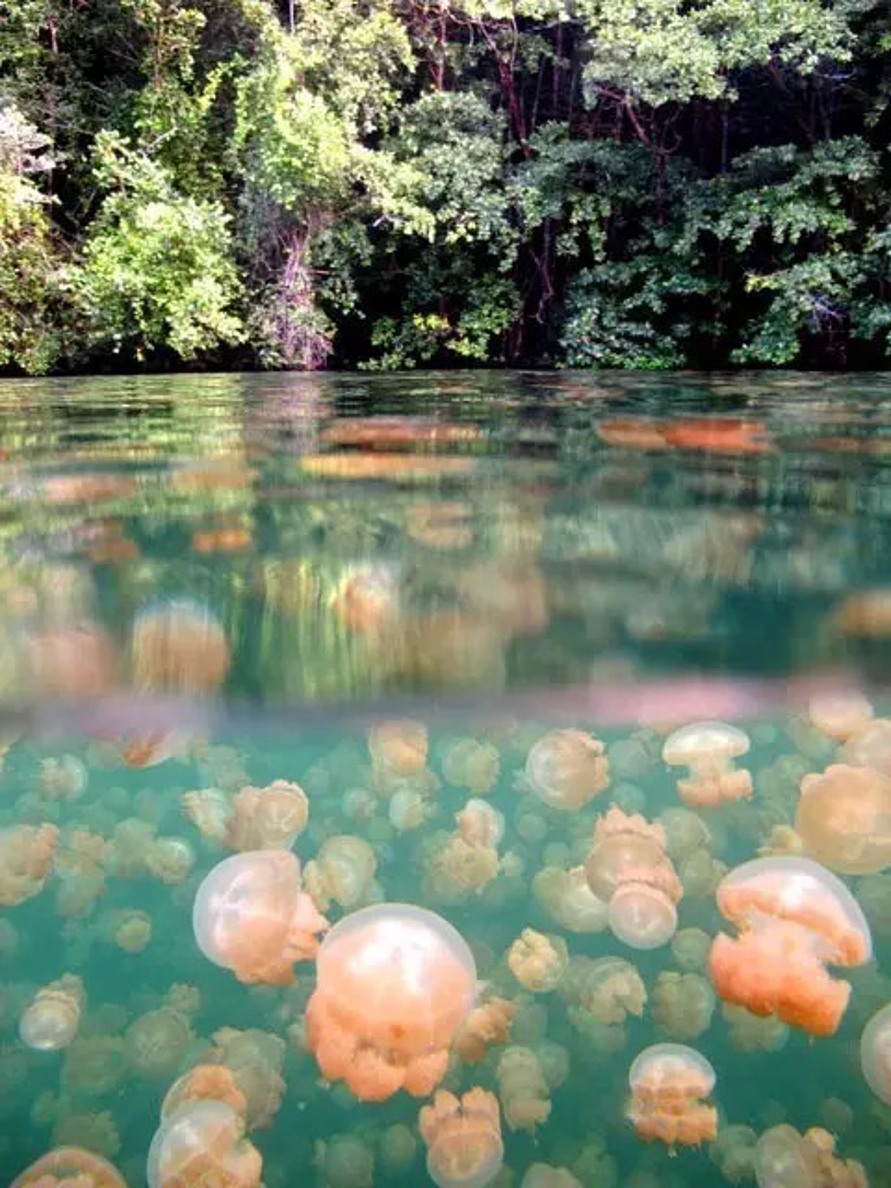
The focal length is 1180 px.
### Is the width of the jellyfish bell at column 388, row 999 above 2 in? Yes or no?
Yes

